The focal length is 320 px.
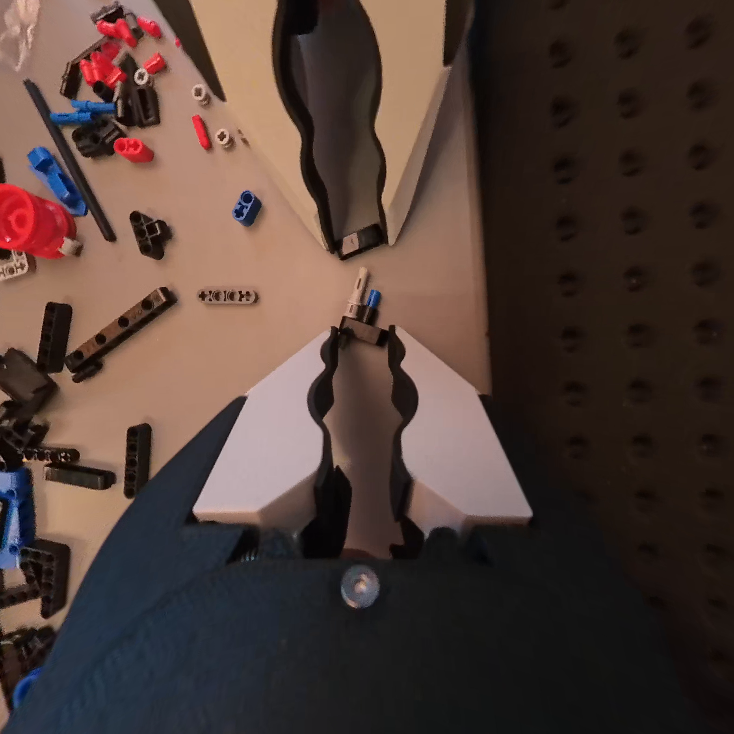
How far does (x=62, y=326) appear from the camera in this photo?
170 millimetres

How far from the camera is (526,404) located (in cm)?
13.3

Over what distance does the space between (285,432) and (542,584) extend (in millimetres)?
61

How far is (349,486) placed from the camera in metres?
0.16

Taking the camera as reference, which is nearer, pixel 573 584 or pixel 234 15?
pixel 573 584

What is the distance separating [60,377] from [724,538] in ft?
1.05

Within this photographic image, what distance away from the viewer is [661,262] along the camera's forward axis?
0.12 meters

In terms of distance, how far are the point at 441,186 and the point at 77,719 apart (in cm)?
18.2

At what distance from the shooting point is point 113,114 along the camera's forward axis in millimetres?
163

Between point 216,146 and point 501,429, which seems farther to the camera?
point 216,146

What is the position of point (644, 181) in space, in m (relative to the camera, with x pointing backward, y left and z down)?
(-0.121, -0.105, -0.070)

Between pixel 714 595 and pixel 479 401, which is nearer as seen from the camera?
pixel 479 401

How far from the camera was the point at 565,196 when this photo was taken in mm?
125

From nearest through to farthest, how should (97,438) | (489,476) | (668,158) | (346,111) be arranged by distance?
(489,476)
(668,158)
(346,111)
(97,438)

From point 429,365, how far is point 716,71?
150mm

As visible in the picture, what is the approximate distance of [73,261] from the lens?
17.2 centimetres

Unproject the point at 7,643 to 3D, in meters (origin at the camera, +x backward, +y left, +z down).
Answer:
(-0.181, 0.207, 0.159)

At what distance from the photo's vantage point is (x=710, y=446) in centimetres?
12.3

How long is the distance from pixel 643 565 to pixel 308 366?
0.15 meters

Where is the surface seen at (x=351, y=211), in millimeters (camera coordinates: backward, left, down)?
(-154, 8, -75)

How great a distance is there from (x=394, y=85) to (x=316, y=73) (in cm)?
8.3

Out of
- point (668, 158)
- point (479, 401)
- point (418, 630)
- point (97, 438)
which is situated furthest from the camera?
point (97, 438)

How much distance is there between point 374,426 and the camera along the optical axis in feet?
0.52
